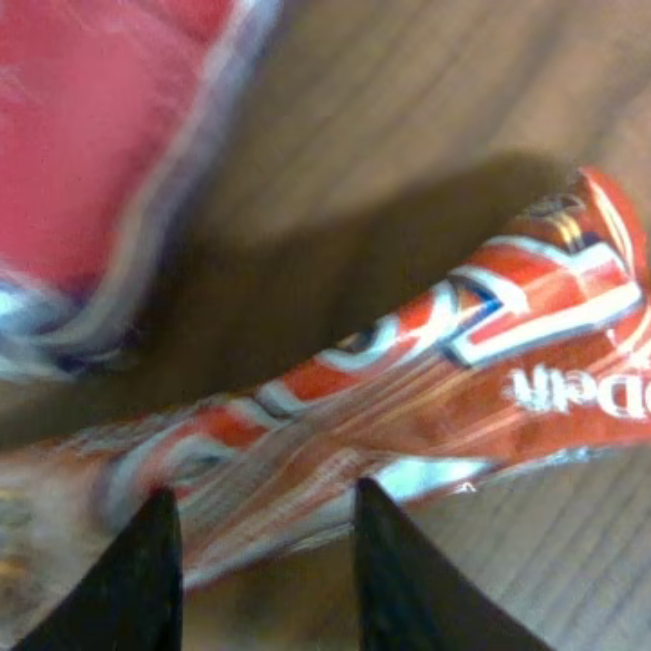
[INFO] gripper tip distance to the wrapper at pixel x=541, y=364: 6 centimetres.
